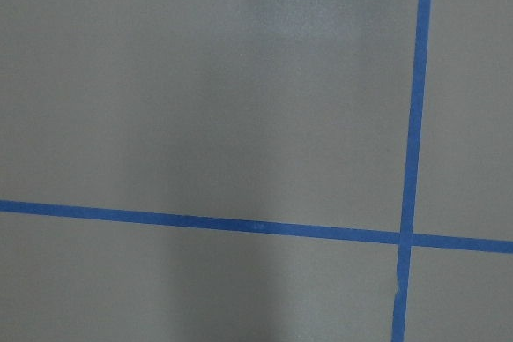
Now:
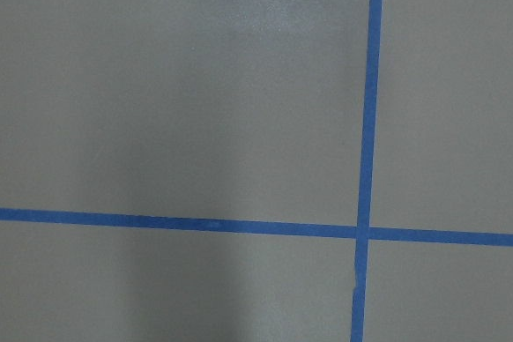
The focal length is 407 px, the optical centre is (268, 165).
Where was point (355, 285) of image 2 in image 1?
[397, 290]
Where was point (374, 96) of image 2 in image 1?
[420, 103]
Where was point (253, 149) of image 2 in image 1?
[298, 153]
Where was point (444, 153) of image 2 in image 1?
[491, 162]
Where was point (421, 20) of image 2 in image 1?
[470, 27]
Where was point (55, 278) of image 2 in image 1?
[105, 272]
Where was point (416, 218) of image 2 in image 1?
[460, 226]
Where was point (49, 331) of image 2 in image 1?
[99, 324]
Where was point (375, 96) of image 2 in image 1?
[422, 103]
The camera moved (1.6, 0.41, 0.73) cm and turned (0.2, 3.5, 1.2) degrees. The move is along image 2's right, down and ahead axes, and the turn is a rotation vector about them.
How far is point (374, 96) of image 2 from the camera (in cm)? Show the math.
Same point in image 1: (420, 103)
Lens distortion: small
Corrected for the turn = (420, 103) rotated by (-0.2, -3.5, -1.2) degrees = (391, 103)
Shift in x = 391 - 374 = 17 px
Pixels from centre = 391 - 268 = 123 px
Depth = (focal length * move right - pixels from centre * move ahead) / shift = (407 * 1.6 - 123 * 0.73) / 17 = (651.2 - 89.79) / 17 = 561.41 / 17 = 33.0 cm
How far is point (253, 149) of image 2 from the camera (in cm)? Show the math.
Same point in image 1: (298, 153)
Lens distortion: small
Corrected for the turn = (298, 153) rotated by (-0.2, -3.5, -1.2) degrees = (273, 154)
Shift in x = 273 - 253 = 20 px
Pixels from centre = 273 - 268 = 5 px
Depth = (focal length * move right - pixels from centre * move ahead) / shift = (407 * 1.6 - 5 * 0.73) / 20 = (651.2 - 3.65) / 20 = 647.55 / 20 = 32.4 cm
